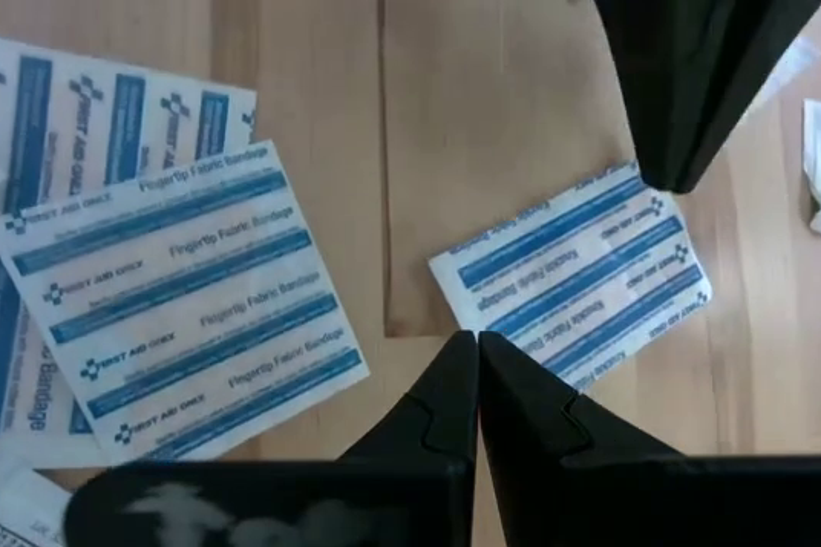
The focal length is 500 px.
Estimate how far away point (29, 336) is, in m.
0.102
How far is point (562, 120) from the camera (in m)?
0.161
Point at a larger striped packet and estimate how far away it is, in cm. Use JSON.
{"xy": [183, 299], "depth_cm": 11.4}
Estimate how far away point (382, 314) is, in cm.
13.3
